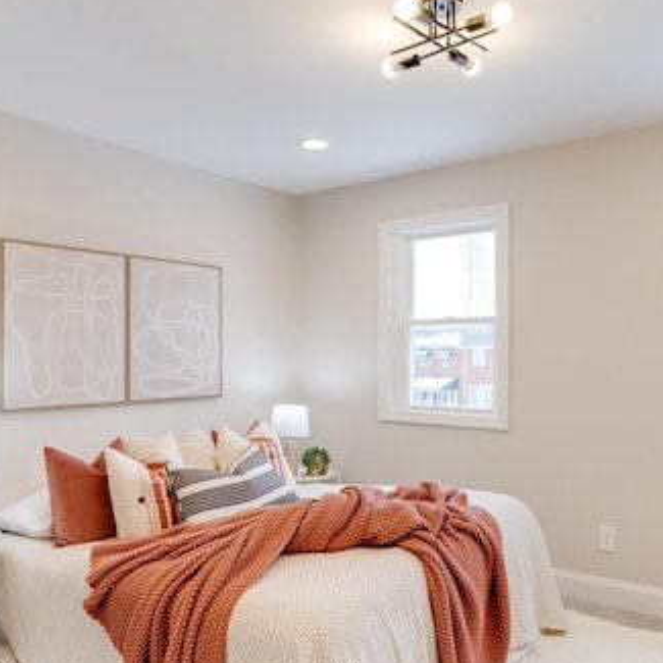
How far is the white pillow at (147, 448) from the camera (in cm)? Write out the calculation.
Endpoints: (124, 453), (178, 447)
Physical size ≈ 25.1 cm
Size in pixels = √((178 − 124)² + (453 − 447)²) = 54 px
Focal length ≈ 680 px
Depth = focal length × physical size / size in pixels = 680 × 25.1 / 54 = 316.1 cm
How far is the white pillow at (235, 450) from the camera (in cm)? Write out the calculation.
Endpoints: (223, 425), (223, 471)
Physical size ≈ 21.8 cm
Size in pixels = 471 − 425 = 46 px
Depth = focal length × physical size / size in pixels = 680 × 21.8 / 46 = 322.3 cm
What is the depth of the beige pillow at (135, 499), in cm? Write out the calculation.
Endpoints: (109, 447), (123, 539)
Physical size ≈ 38.5 cm
Size in pixels = √((123 − 109)² + (539 − 447)²) = 93 px
Depth = focal length × physical size / size in pixels = 680 × 38.5 / 93 = 281.5 cm
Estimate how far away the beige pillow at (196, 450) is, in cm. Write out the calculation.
Endpoints: (178, 450), (215, 450)
Physical size ≈ 17.3 cm
Size in pixels = 215 − 178 = 37 px
Depth = focal length × physical size / size in pixels = 680 × 17.3 / 37 = 317.9 cm
